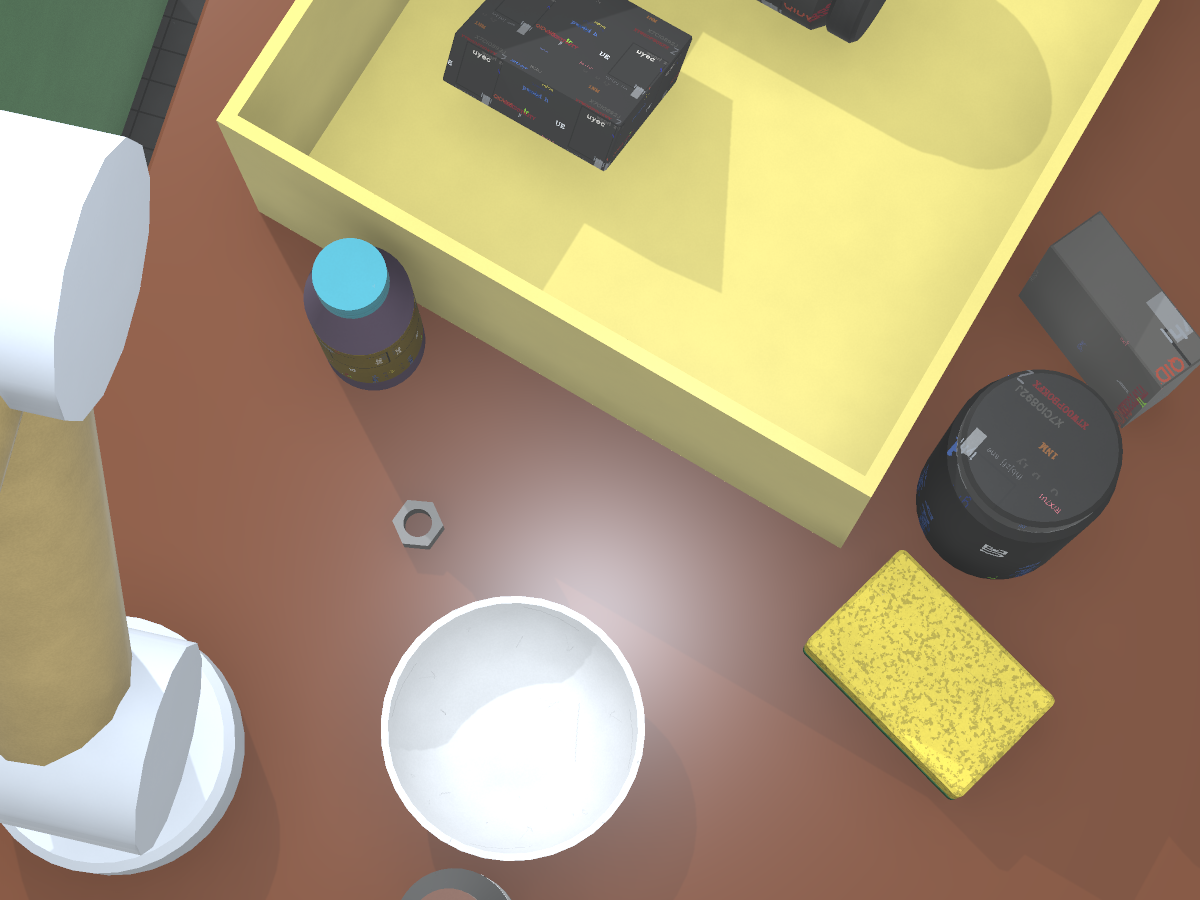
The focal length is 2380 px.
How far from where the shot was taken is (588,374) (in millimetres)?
996

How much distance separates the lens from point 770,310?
1053 millimetres

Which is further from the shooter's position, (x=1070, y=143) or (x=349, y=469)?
(x=349, y=469)

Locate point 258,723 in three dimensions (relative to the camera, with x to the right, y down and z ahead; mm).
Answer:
(-147, 117, 1019)

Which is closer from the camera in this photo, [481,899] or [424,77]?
[481,899]

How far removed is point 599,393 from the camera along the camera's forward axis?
101.8 centimetres

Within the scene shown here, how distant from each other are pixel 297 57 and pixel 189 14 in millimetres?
1153

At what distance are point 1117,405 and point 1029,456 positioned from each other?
5.02 inches

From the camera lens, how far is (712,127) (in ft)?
3.51

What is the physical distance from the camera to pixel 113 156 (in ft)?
2.11

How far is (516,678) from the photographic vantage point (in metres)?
1.02

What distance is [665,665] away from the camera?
102.4 cm

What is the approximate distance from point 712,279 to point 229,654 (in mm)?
268

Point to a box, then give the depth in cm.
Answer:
(1111, 319), 97.4 cm

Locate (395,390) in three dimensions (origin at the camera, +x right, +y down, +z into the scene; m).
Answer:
(-0.090, -0.026, 1.049)

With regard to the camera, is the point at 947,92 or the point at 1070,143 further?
the point at 947,92

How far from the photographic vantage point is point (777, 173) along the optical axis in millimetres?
1066

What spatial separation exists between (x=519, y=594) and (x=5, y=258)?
1.446 feet

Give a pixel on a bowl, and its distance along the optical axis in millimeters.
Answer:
(512,728), 1014 millimeters
